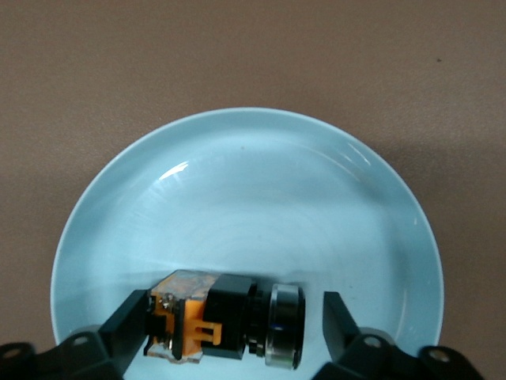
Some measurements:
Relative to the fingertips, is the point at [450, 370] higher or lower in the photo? Lower.
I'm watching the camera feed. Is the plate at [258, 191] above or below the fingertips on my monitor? Above.
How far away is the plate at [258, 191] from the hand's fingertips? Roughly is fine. Around 65 mm.
